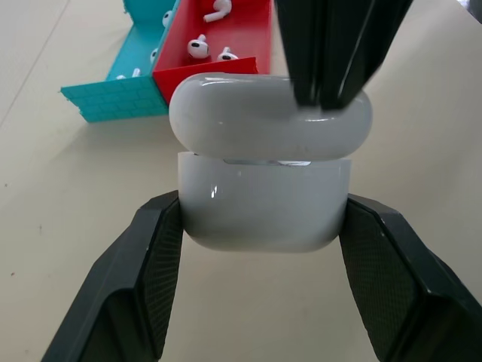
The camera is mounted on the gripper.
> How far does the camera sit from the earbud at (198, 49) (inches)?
11.3 inches
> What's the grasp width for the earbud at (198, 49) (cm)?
2.0 centimetres
